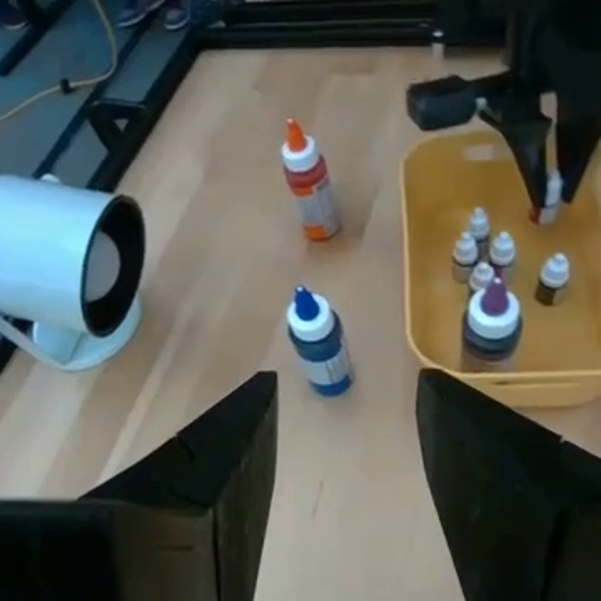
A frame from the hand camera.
> If the photo is cropped starting at the lower edge, would the blue-capped bottle at (x=314, y=328) be removed before the orange-red bottle at (x=304, y=161)?
yes
> If a gradient fades the image to black at its top edge, which of the blue-capped bottle at (x=314, y=328) or the orange-red bottle at (x=304, y=161) would be dimmed more?
the orange-red bottle
